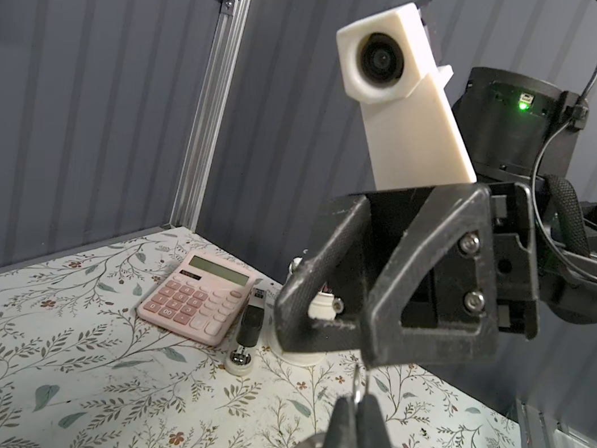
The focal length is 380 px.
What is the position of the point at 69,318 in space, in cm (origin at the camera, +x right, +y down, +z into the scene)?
(-27.8, 10.7, 53.1)

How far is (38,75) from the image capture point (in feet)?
1.738

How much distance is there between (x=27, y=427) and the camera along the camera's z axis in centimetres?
40.0

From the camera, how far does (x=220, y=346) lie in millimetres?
556

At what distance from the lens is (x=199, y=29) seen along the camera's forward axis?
70.9cm

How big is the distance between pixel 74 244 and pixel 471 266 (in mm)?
692

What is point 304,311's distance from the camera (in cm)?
13.3

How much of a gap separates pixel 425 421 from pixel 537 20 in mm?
574

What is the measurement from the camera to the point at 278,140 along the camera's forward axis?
2.467ft

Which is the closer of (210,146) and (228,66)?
(228,66)

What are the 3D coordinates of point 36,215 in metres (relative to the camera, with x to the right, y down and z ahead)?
(-0.370, -0.014, 0.615)

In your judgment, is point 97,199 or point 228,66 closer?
point 97,199

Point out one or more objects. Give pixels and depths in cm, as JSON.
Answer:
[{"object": "small black stick", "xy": [247, 325], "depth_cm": 51.4}, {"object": "pink calculator", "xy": [195, 298], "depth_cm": 59.8}]

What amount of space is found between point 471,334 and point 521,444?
540mm

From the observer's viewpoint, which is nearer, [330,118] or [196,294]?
[196,294]

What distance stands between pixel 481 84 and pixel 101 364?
47.8cm

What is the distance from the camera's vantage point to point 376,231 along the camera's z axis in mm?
183

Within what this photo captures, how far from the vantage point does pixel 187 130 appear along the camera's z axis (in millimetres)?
792
